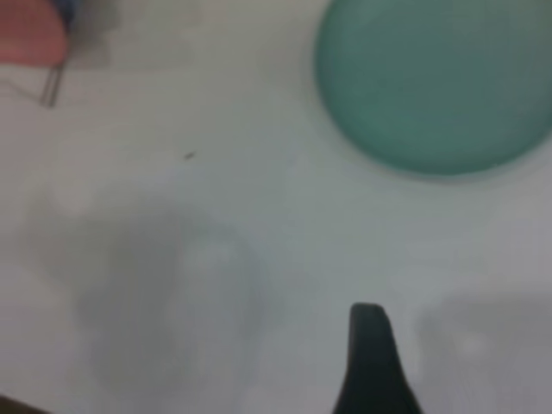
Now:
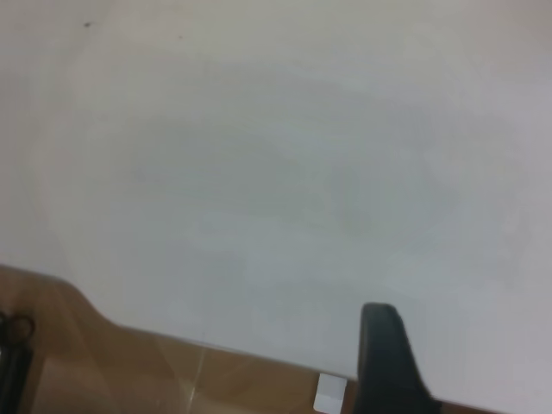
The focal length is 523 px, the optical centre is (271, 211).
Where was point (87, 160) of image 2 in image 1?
[196, 329]
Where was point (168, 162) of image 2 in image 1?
[279, 330]
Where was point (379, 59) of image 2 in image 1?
[540, 176]
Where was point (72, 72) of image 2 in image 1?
[174, 220]
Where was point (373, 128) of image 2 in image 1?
[534, 282]
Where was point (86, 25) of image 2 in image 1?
[183, 160]
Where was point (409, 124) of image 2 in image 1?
out of view
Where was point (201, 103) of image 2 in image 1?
[311, 252]
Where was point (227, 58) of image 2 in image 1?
[339, 189]
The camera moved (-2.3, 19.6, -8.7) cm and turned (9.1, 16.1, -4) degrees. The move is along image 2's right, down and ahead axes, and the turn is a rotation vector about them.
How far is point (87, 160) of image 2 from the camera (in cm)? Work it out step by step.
Same point in image 1: (196, 329)
Lens distortion: small
With the camera's turn undone = (196, 329) rotated by (-9.1, -16.1, 4) degrees = (14, 424)
Disparity in y = 424 - 160 = 264 px
Pixels from centre = 424 - 211 = 213 px
Depth = (focal length * move down - pixels from centre * move ahead) / disparity = (523 * 19.6 - 213 * (-8.7)) / 264 = (10250.8 - (-1853.1)) / 264 = 12103.9 / 264 = 45.8 cm
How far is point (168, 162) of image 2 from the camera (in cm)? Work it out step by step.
Same point in image 1: (279, 330)
Lens distortion: small
With the camera's turn undone = (279, 330) rotated by (-9.1, -16.1, 4) degrees = (112, 424)
Disparity in y = 424 - 162 = 262 px
Pixels from centre = 424 - 211 = 213 px
Depth = (focal length * move down - pixels from centre * move ahead) / disparity = (523 * 19.6 - 213 * (-8.7)) / 262 = (10250.8 - (-1853.1)) / 262 = 12103.9 / 262 = 46.2 cm
